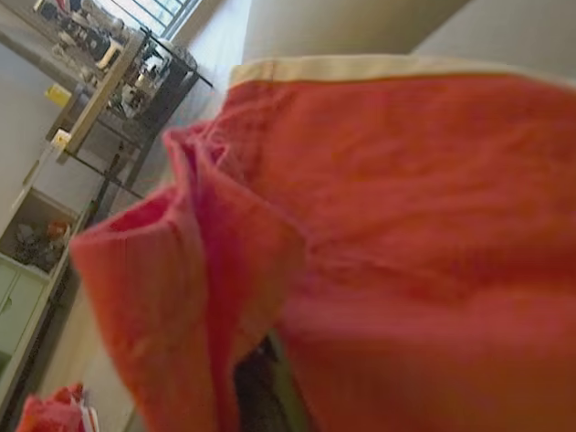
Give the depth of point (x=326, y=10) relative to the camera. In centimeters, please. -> Around 60.5 cm.
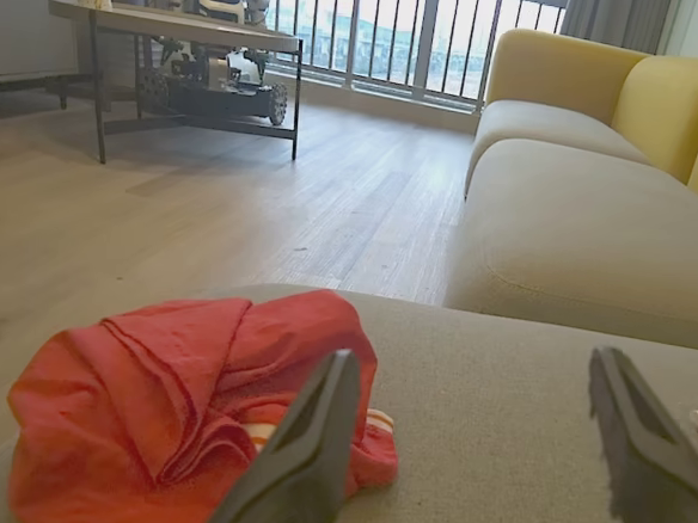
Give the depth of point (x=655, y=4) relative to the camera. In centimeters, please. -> Around 300.5 cm.
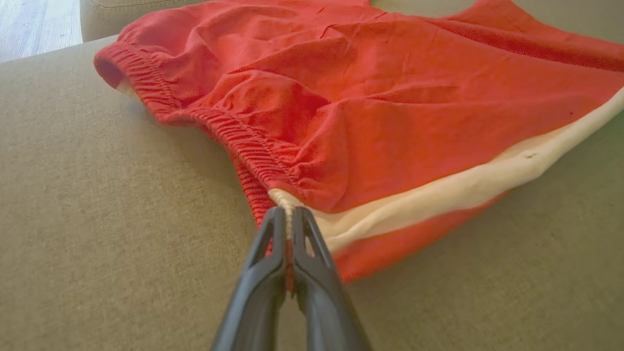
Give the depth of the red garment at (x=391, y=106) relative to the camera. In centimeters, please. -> Around 17.6 cm.
